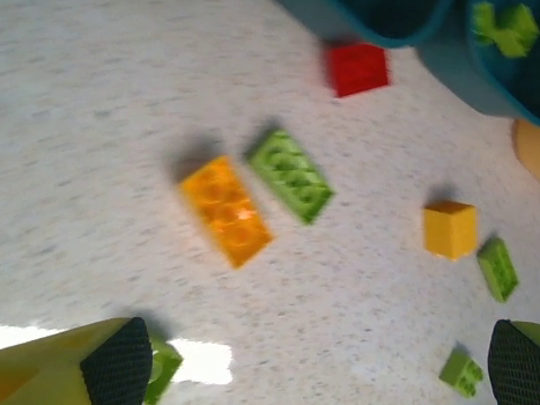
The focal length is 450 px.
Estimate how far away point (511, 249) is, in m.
0.48
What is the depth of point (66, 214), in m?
0.23
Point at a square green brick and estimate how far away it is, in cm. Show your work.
Location: (281, 163)
Edges: (275, 192), (310, 161)
Apparent size = sqrt((310 - 275)^2 + (192 - 161)^2) = 47 px
True size ≈ 3.2 cm
Depth = focal length * true size / apparent size = 450 * 3.2 / 47 = 30.6 cm
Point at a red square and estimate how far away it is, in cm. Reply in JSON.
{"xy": [357, 67], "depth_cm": 30.0}
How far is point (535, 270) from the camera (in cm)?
51.0
